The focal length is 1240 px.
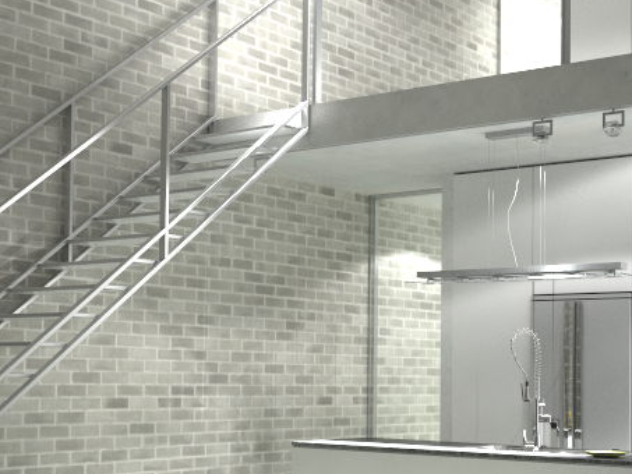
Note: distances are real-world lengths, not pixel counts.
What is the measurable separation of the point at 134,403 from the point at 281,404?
1663 millimetres

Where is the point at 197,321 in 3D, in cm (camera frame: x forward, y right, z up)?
(902, -87, -62)

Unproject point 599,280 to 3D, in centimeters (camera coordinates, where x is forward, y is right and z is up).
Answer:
(895, 200, -32)

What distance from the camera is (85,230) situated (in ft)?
26.8

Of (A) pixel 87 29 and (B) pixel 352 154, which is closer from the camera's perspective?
(A) pixel 87 29

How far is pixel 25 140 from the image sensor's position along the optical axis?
7801mm

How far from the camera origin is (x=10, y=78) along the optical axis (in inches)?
304

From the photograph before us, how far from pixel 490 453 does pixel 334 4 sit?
15.8 ft

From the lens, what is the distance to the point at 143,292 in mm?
8571

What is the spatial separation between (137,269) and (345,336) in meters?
2.57

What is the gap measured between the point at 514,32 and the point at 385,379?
14.0ft

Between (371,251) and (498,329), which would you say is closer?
(498,329)

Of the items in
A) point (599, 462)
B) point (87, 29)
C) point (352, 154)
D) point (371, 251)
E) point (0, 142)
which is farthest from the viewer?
point (371, 251)

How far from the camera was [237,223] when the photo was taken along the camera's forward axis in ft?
31.1

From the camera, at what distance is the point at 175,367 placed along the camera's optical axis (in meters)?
8.79

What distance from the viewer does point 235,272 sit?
9.41 meters

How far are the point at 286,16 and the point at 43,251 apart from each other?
330cm

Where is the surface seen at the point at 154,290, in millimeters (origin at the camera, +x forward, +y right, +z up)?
(8667, -1142, -378)

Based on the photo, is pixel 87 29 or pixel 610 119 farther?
pixel 87 29

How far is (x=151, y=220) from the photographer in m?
8.14

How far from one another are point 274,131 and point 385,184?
217 cm

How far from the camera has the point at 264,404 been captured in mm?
9597

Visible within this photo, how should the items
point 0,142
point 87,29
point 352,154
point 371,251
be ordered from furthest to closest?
point 371,251, point 352,154, point 87,29, point 0,142
